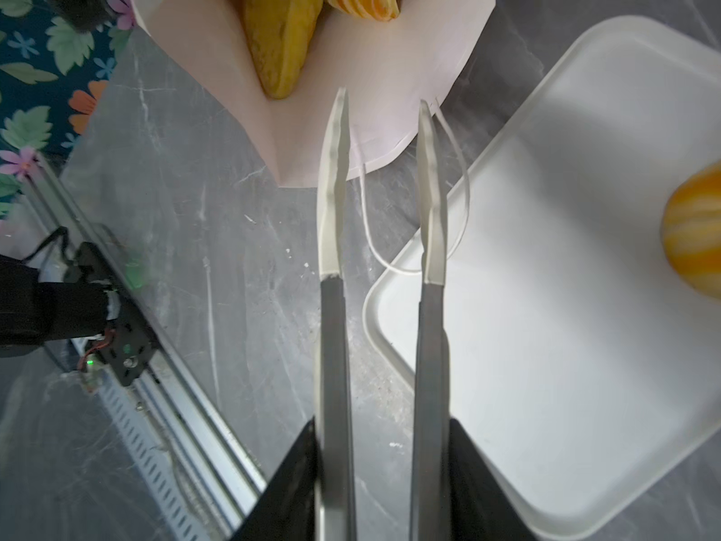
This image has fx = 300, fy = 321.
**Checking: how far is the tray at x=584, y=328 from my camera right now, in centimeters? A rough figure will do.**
approximately 21 cm

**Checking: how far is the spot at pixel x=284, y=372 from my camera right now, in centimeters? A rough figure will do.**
approximately 32 cm

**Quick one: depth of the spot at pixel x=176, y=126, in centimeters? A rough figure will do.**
approximately 41 cm

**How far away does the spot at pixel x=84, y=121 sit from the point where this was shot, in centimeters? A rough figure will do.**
approximately 56 cm

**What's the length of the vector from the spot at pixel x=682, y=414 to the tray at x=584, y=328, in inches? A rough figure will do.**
approximately 3 in

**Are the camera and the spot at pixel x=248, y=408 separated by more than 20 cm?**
yes

